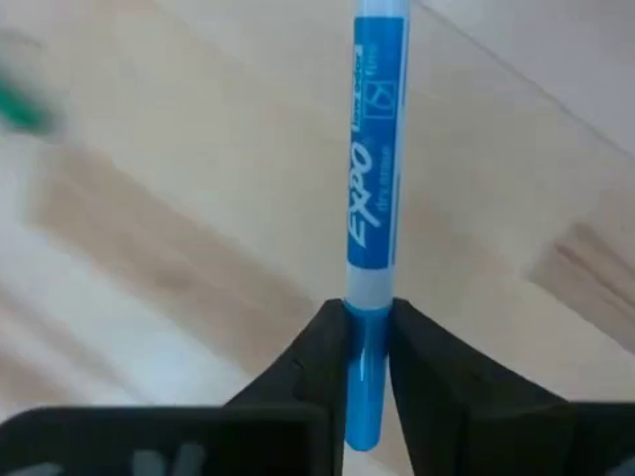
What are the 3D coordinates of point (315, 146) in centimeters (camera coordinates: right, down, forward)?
(0.0, -2.8, 13.1)

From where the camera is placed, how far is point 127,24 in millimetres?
131

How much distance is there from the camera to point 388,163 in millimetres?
83

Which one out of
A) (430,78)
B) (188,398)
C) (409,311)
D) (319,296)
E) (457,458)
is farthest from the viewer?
(188,398)

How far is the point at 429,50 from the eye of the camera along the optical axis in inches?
4.63

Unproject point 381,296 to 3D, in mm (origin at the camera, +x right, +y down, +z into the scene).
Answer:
(14, 13, 94)

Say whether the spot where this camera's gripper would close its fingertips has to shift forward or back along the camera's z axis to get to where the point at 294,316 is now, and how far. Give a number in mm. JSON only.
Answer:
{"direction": "forward", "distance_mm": 41}

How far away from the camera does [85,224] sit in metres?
0.154

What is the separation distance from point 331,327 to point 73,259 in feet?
0.385

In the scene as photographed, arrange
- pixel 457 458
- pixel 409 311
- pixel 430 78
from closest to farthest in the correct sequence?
pixel 457 458 → pixel 409 311 → pixel 430 78

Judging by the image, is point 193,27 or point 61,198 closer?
point 193,27

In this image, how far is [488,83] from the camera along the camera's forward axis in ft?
0.385

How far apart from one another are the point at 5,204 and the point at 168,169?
67 millimetres

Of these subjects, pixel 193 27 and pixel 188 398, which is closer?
pixel 193 27

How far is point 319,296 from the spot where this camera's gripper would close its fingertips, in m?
0.039

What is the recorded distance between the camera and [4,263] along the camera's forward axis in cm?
16.5

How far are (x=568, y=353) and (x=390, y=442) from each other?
0.070 m

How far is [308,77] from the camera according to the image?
0.125 meters

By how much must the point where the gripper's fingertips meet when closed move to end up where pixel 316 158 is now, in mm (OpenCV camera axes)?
(-13, -44, 23)

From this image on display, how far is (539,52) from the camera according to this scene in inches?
4.44

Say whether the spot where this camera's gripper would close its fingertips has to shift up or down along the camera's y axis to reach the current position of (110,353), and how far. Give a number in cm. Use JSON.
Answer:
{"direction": "down", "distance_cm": 2.6}

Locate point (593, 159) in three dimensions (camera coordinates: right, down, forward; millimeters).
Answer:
(77, -22, 118)

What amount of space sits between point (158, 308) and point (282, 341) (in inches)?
1.88

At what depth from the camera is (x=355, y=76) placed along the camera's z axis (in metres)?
0.080

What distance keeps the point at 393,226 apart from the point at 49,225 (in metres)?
0.132

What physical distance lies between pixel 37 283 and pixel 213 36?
0.378 ft

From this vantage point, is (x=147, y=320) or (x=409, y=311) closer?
(x=409, y=311)
